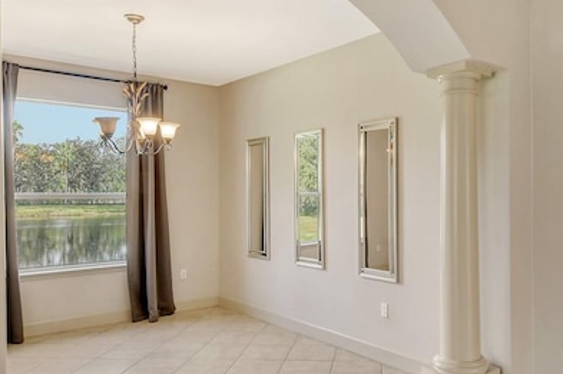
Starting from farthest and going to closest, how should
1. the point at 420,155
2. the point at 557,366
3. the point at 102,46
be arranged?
the point at 102,46 → the point at 420,155 → the point at 557,366

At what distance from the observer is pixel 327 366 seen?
12.5 feet

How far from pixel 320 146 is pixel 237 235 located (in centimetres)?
183

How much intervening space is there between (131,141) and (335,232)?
248 cm

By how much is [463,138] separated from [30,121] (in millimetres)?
4395

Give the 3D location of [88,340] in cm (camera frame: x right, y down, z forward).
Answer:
(-185, 150, 482)

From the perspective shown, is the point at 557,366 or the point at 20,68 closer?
the point at 557,366

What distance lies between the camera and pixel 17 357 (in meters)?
4.37

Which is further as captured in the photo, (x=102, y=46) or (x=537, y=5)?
(x=102, y=46)

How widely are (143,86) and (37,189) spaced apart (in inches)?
59.7

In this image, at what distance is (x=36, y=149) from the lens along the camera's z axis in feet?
17.2

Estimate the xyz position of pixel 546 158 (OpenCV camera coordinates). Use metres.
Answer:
(1.59, -0.17, 2.72)

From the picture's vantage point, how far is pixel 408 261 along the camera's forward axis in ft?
12.0

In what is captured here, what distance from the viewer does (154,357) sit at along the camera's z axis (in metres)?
4.22

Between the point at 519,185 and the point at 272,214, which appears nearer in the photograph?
the point at 519,185

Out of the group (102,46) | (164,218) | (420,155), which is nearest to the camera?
(420,155)

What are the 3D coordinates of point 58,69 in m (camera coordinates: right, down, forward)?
(-2.26, -1.19, 5.26)

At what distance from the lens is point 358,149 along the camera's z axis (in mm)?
4123

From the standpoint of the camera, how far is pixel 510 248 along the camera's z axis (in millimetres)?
2650

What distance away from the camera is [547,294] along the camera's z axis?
2.68m

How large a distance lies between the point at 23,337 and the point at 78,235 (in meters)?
1.12

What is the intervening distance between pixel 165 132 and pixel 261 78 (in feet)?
5.16

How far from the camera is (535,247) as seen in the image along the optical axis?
275cm
